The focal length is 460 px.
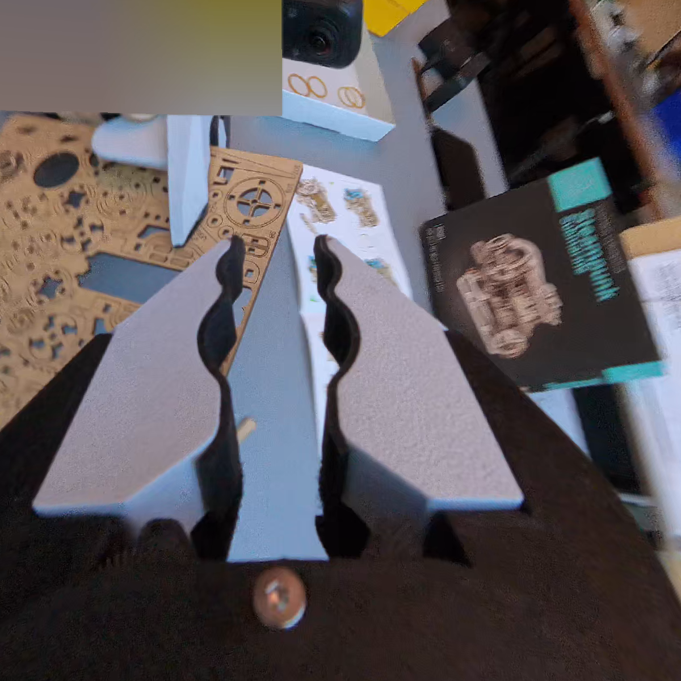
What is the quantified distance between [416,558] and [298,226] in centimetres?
37.0

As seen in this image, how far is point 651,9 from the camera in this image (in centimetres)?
174.6

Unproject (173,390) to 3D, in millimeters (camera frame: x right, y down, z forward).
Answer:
(-30, 8, 80)

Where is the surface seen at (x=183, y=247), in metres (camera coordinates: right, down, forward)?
(-0.075, -0.045, 0.204)

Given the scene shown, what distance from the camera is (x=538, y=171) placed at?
2.088 meters

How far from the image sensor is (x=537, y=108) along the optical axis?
2.199 meters

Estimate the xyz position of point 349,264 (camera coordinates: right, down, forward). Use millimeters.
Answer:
(1, -20, 116)

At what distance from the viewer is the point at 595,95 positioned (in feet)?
6.050

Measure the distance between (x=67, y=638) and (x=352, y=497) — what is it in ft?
0.141

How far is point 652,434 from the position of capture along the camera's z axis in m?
0.433

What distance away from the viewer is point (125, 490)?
0.065 m

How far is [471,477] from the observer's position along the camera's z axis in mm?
73

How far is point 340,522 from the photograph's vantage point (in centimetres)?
35.6

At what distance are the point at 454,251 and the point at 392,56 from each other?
323 mm

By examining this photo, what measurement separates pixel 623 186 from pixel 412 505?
2056 millimetres

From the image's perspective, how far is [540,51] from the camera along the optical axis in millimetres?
2307
